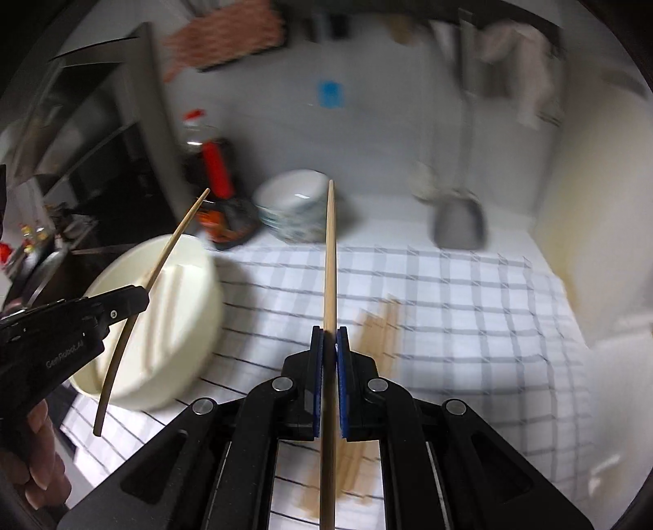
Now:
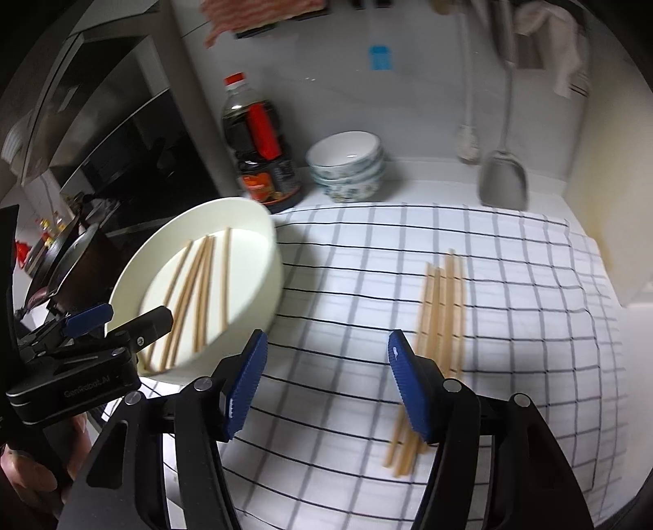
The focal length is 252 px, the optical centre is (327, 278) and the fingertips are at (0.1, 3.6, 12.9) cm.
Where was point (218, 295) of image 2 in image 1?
[163, 329]
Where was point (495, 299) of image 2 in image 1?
[435, 348]
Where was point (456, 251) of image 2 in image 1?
[396, 297]
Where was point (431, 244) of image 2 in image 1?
[369, 289]
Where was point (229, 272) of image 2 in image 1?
[175, 307]
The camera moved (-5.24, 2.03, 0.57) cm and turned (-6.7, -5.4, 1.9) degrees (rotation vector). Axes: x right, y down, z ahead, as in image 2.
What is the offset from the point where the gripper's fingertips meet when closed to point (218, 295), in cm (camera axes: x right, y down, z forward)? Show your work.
In image 1: (163, 329)
Lens distortion: too large to triangulate
Depth by eye ≈ 31.3 cm
Right of the camera ≈ -14.5 cm
Down from the camera ≈ 2.3 cm
Offset = (right, down, depth) − fingertips = (-14.5, 2.3, 31.3) − (0.1, 3.6, 12.9) = (-14.6, -1.3, 18.4) cm
Is that point where the fingertips would close? no
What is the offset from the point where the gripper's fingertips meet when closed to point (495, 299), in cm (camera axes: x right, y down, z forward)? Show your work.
In image 1: (435, 348)
Lens distortion: too large to triangulate
Depth by eye ≈ 25.4 cm
Right of the camera ≈ 20.2 cm
Down from the camera ≈ 2.6 cm
Offset = (right, down, depth) − fingertips = (20.2, 2.6, 25.4) − (0.1, 3.6, 12.9) = (20.1, -1.0, 12.5) cm
Is that point where the fingertips would close? no
